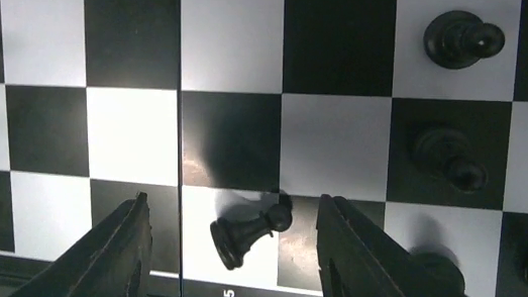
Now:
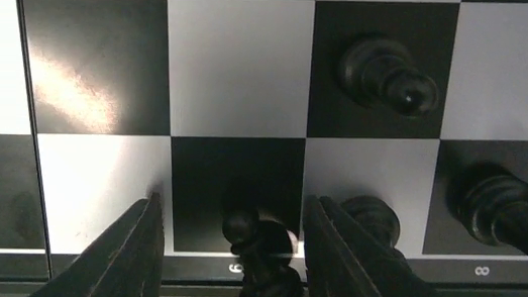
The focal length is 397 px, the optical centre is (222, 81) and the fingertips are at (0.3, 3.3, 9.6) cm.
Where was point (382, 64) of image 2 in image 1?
[446, 148]
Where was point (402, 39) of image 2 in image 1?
[464, 129]
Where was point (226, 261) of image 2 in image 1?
out of view
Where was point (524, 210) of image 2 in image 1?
out of view
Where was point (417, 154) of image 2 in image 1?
[483, 222]
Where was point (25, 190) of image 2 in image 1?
[169, 227]
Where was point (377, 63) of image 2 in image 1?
[442, 147]
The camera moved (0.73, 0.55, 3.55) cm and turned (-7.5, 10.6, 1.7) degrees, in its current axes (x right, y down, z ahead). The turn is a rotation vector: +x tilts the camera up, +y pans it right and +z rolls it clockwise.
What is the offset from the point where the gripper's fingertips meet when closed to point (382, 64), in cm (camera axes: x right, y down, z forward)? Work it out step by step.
In image 1: (446, 148)
Lens distortion: small, but the point shifts too little to triangulate reliably
Depth by eye ≈ 7.9 cm
Right of the camera = (x − centre x) × depth / focal length = (382 − 222) × 7.9 / 397 = 3.2 cm
Down from the camera = (y − centre y) × depth / focal length = (64 − 81) × 7.9 / 397 = -0.3 cm
Offset = (right, down, depth) − fingertips = (3.2, -0.3, 7.9) − (0.3, 3.3, 9.6) = (2.9, -3.6, -1.7) cm
If I closed now, would that point be between the fingertips? no
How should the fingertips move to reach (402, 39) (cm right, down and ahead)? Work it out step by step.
In image 1: (464, 129)
Lens distortion: small
With the camera's turn undone = (464, 129) rotated by (7.5, -10.6, -1.7) degrees = (372, 69)
Disparity in x = 372 − 402 = -30 px
Pixels from centre = 372 − 222 = 150 px
Depth = (focal length × move right − pixels from centre × move ahead) / disparity = (397 × 0.73 − 150 × 3.55) / (-30) = (289.81 − 532.5) / (-30) = -242.69 / (-30) = 8.1 cm
Right of the camera = (x − centre x) × depth / focal length = (402 − 222) × 8.1 / 397 = 3.7 cm
Down from the camera = (y − centre y) × depth / focal length = (39 − 81) × 8.1 / 397 = -0.9 cm
Offset = (right, down, depth) − fingertips = (3.7, -0.9, 8.1) − (0.3, 3.3, 9.6) = (3.4, -4.2, -1.5) cm
If I closed now, would that point be between the fingertips? no
